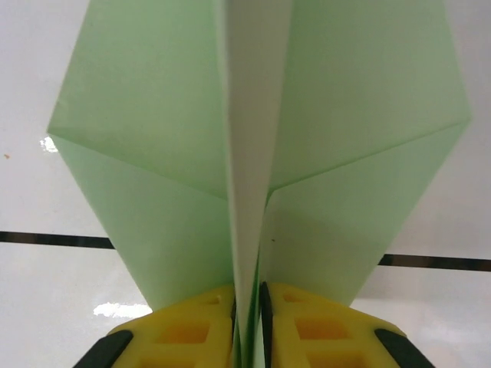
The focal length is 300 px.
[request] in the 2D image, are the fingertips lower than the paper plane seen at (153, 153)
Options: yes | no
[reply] yes
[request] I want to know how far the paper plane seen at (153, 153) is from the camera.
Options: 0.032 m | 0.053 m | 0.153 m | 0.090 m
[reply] 0.090 m
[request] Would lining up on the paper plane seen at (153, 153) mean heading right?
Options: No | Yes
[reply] No
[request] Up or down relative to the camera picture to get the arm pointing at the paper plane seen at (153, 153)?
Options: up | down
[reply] up
